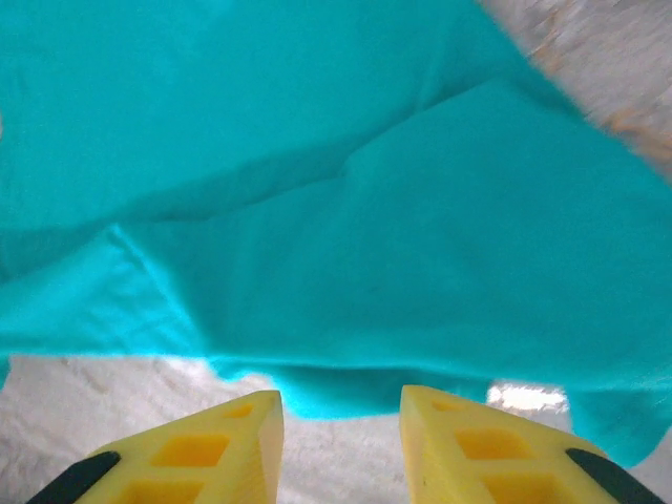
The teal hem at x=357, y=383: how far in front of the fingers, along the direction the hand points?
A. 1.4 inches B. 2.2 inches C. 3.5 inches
C
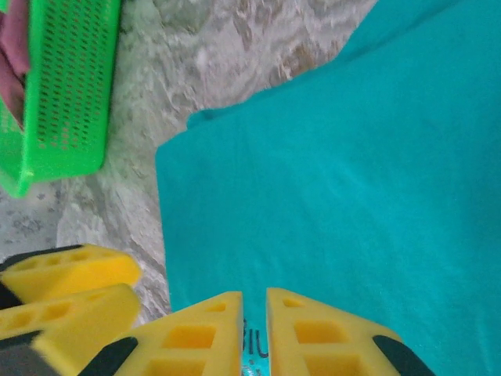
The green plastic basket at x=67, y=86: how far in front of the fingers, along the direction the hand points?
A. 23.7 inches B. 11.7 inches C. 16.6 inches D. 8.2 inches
B
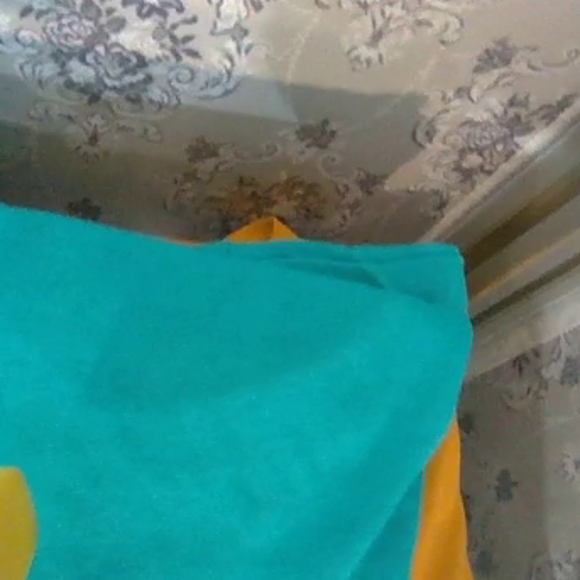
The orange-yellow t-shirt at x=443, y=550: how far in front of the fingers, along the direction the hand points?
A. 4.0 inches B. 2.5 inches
B
